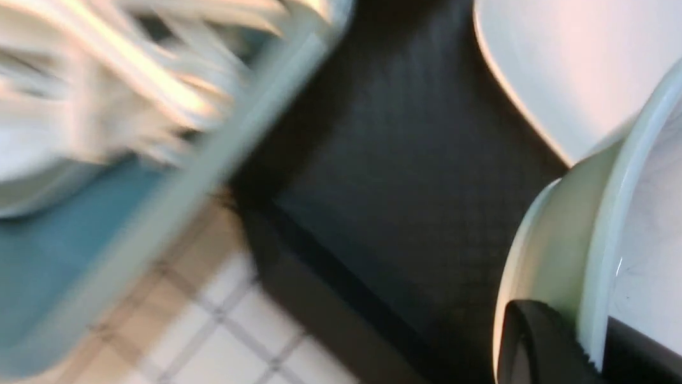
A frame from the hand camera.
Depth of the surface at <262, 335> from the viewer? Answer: 319 mm
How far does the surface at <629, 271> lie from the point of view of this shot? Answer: 158 mm
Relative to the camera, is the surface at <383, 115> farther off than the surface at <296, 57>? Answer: Yep
